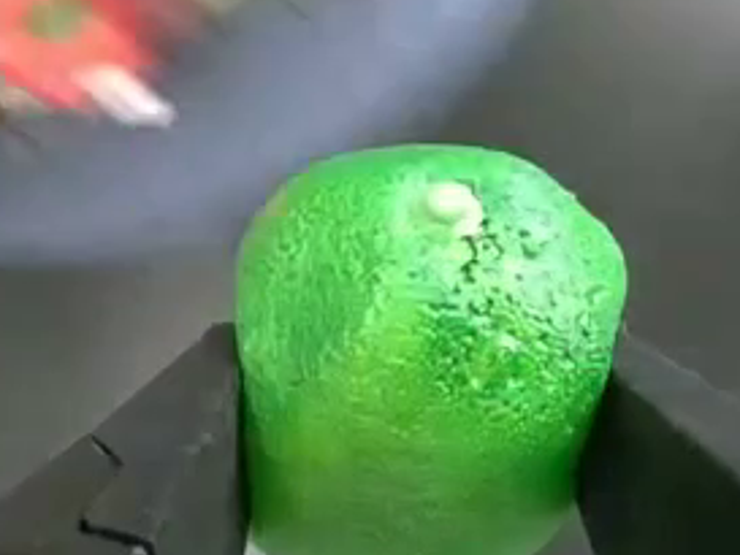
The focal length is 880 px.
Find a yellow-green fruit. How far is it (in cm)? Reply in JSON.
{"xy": [426, 263], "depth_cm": 8.3}
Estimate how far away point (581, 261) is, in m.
0.089
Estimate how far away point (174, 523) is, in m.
0.066
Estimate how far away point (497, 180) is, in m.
0.091
